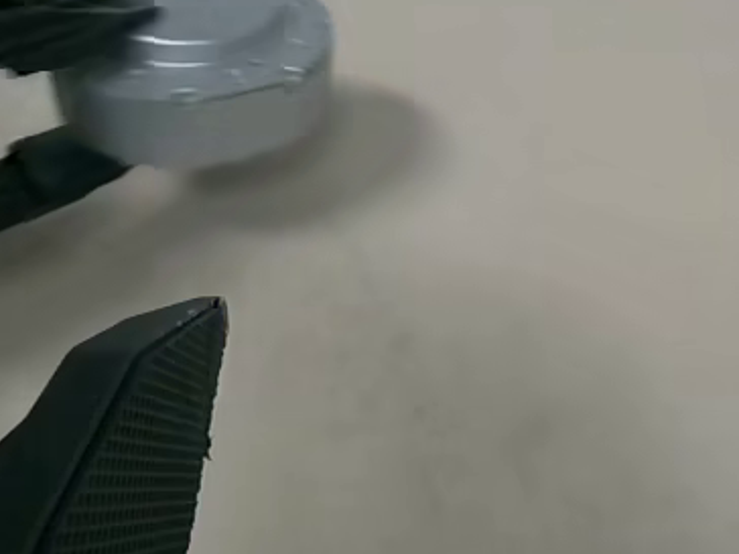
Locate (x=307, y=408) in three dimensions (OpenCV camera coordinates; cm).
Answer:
(-1.6, 3.4, 21.0)

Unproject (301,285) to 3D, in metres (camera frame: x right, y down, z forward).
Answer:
(-0.020, 0.002, 0.242)

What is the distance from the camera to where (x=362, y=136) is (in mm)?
293

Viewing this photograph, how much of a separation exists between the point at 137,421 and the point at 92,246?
8.00 inches

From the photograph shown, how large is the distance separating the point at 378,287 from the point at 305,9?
0.319 feet

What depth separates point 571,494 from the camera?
0.596 feet

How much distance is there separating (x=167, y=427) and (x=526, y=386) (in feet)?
0.45

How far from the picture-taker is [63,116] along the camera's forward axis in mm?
252

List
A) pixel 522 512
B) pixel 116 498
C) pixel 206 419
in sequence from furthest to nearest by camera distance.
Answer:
pixel 522 512 > pixel 206 419 > pixel 116 498

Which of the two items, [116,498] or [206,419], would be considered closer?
[116,498]

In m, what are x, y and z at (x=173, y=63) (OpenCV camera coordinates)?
(-0.057, -0.062, 0.233)

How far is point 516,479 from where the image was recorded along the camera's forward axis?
0.19 metres

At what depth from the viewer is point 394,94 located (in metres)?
0.31

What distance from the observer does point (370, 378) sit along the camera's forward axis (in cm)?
21.5

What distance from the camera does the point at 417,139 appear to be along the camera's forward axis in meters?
0.29

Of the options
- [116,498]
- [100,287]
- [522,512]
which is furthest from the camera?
[100,287]

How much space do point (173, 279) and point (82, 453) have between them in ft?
0.62

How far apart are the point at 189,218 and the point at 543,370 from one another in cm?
13.0

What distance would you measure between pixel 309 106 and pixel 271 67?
0.02m

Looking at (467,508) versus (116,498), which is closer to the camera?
(116,498)

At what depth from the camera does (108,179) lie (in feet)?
0.86

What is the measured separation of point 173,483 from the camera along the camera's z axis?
83mm
